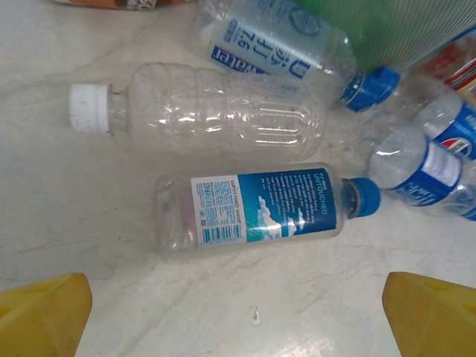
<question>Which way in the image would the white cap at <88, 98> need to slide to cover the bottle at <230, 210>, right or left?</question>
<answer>right</answer>
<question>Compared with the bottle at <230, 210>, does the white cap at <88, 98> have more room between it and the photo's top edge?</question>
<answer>no</answer>
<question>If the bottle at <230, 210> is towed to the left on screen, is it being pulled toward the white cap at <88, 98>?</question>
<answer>yes</answer>
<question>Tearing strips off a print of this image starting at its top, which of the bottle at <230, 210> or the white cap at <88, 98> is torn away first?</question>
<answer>the white cap</answer>
